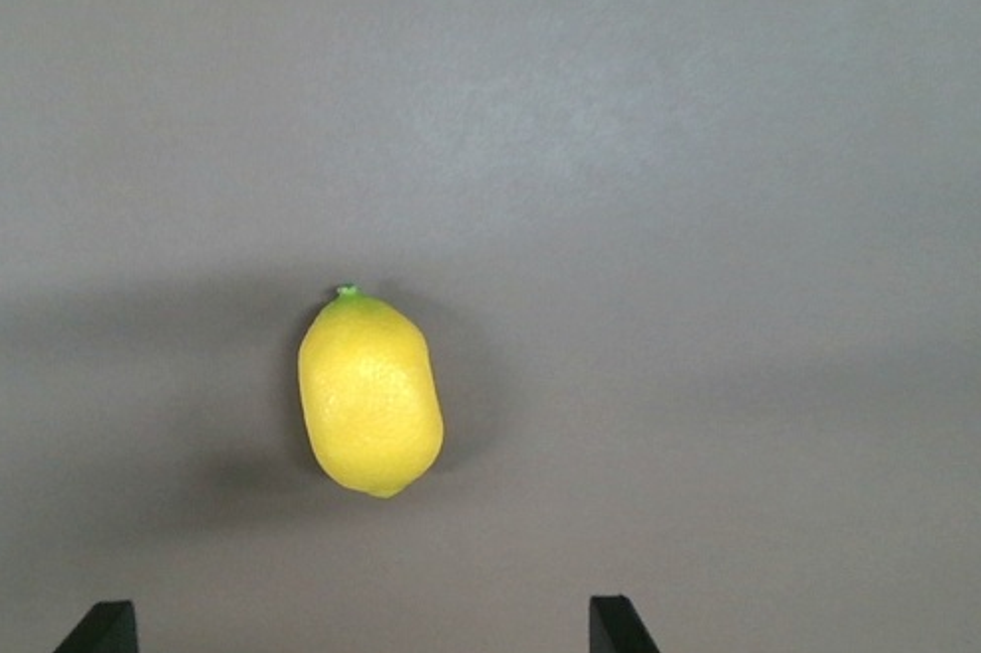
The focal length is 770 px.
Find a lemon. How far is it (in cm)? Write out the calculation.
Pixel: (368, 393)
Edge pixels: (303, 404), (432, 378)
Span in pixels = √((432 − 303)² + (404 − 378)²) = 132 px
Actual span ≈ 5.4 cm
Distance = focal length × actual span ÷ span in pixels = 770 × 5.4 ÷ 132 = 31.5 cm
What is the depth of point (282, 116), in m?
0.342
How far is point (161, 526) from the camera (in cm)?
37.5
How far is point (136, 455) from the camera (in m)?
0.368
